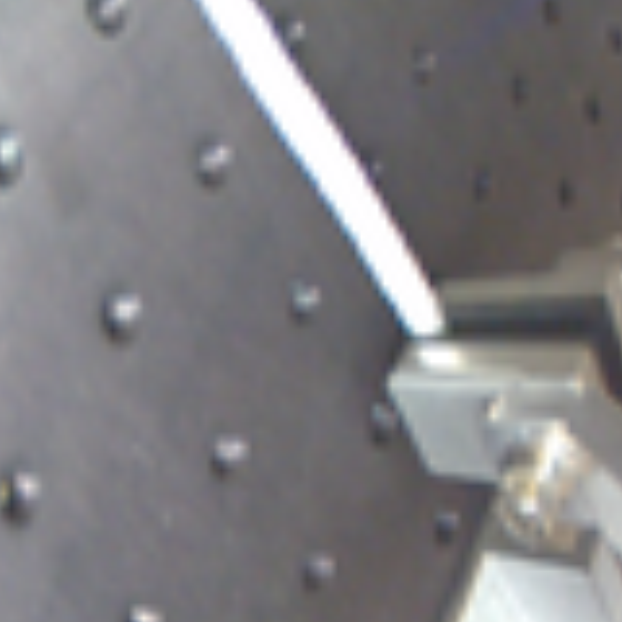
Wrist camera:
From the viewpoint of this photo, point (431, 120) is 6.6 in away.
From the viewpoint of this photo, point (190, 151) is 5.0 in away.
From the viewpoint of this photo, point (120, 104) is 4.7 in away.
